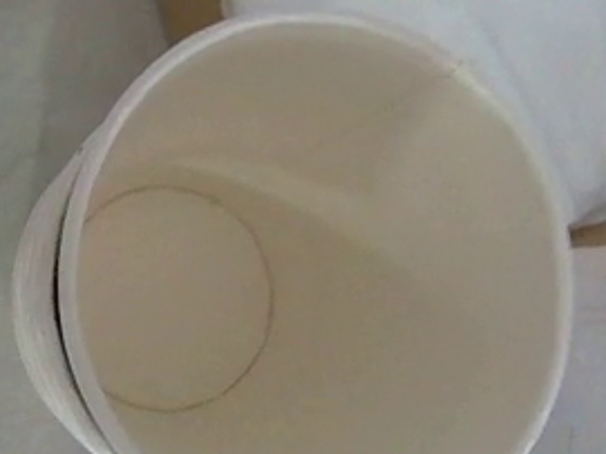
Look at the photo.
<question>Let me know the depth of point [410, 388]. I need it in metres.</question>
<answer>0.177</answer>
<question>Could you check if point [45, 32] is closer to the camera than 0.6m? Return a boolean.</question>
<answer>true</answer>
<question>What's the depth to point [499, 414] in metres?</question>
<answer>0.155</answer>
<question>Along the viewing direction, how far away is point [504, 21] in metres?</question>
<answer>0.366</answer>
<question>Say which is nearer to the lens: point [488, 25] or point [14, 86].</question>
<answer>point [14, 86]</answer>
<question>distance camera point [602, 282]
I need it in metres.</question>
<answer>0.418</answer>
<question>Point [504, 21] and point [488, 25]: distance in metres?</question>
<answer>0.008</answer>
